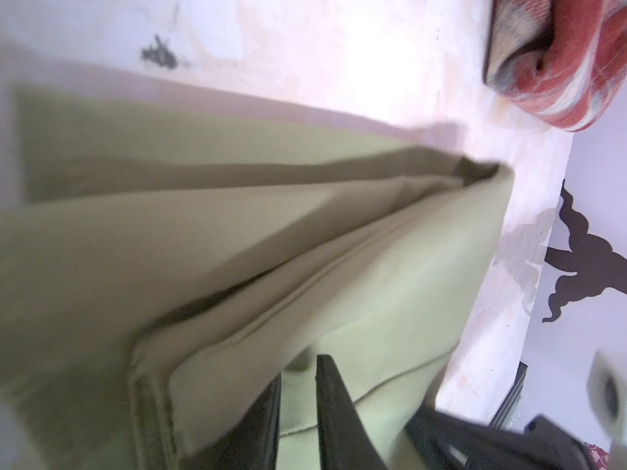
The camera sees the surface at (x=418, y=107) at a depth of 13.5 cm.
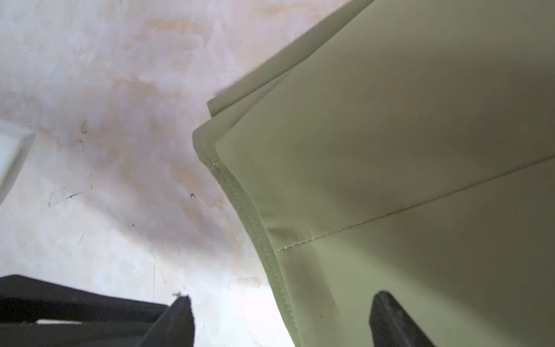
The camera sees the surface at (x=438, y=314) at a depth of 15.1 cm.
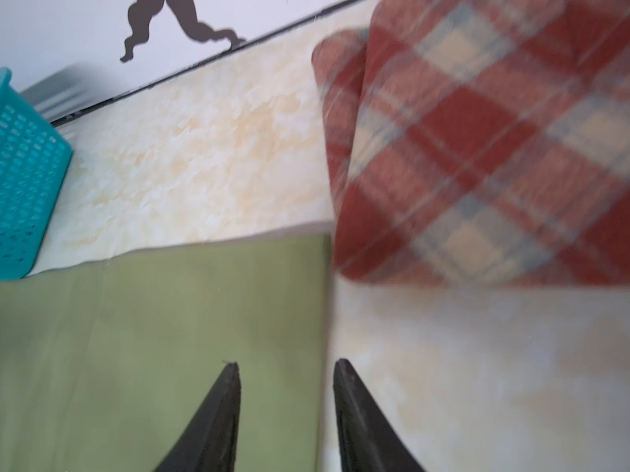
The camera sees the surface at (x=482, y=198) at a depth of 14.9 cm.
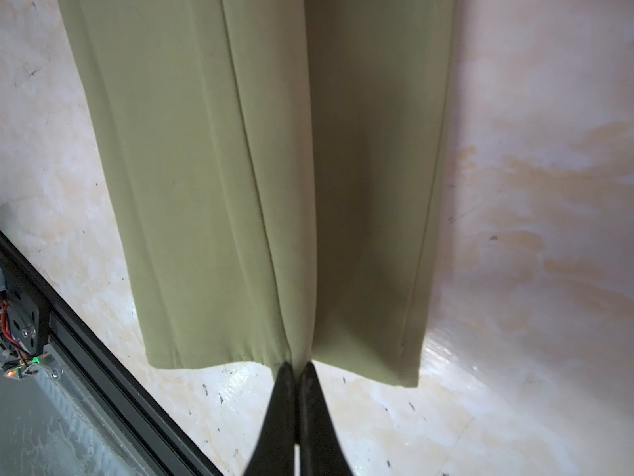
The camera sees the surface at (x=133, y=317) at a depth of 21.1 cm.
